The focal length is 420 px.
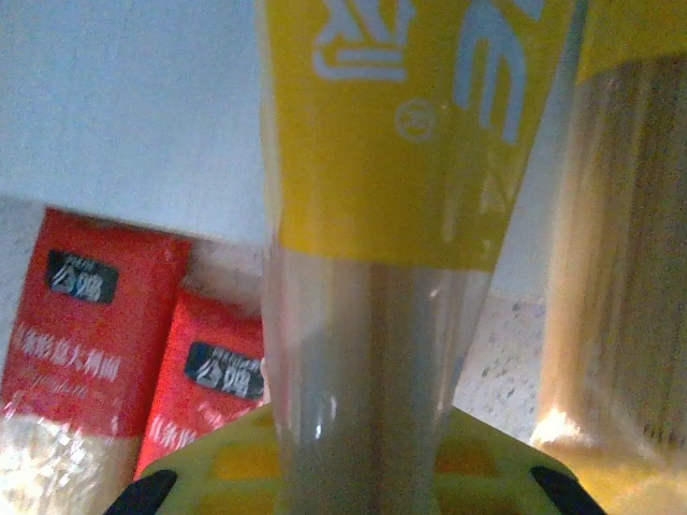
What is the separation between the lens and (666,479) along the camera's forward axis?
11.3 cm

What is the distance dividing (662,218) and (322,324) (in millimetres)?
109

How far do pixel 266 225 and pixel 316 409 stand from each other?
0.097 meters

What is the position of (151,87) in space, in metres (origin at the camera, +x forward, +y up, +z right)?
(0.161, 0.067, -0.074)

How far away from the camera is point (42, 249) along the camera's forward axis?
0.208 metres

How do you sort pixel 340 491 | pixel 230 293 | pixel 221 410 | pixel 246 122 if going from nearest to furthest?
1. pixel 340 491
2. pixel 246 122
3. pixel 221 410
4. pixel 230 293

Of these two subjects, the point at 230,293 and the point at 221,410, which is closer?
the point at 221,410

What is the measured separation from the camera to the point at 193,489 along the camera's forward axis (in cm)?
5.7

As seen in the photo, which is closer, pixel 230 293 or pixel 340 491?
pixel 340 491

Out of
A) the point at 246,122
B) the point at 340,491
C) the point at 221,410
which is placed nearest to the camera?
the point at 340,491

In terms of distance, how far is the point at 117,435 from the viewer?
0.208 m

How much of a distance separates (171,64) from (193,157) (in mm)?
37

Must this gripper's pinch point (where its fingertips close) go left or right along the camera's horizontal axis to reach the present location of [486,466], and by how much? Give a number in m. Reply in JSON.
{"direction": "right", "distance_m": 0.020}

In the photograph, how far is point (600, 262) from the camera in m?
0.123

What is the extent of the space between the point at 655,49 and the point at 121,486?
0.282 m

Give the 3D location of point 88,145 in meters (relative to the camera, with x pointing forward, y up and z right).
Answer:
(0.164, 0.046, -0.101)

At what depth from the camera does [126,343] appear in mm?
204

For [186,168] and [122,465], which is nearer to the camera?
[186,168]

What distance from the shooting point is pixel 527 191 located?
0.147 m

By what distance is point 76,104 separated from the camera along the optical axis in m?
0.164

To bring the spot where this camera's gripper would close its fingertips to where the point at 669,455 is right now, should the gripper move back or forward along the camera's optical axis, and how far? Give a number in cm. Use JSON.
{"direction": "forward", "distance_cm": 2.1}

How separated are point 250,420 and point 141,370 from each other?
0.157 m

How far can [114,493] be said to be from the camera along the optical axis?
212mm

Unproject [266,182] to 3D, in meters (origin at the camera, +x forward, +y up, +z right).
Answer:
(0.155, 0.029, -0.029)

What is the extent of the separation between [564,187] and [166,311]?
0.601 feet

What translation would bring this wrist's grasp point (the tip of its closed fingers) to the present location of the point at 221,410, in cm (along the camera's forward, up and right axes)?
(10.3, -3.5, -5.9)

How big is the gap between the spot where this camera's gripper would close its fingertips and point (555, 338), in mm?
80
